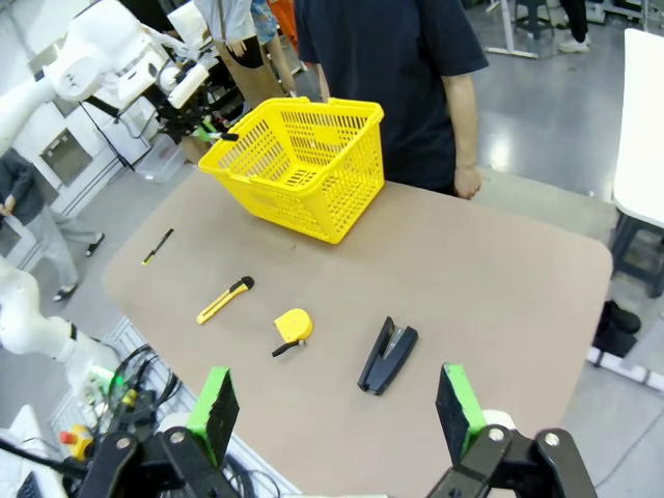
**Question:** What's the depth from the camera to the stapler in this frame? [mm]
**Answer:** 569 millimeters

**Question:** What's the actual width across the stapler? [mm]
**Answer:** 50 millimeters

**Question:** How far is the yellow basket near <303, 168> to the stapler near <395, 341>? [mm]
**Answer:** 546 millimeters

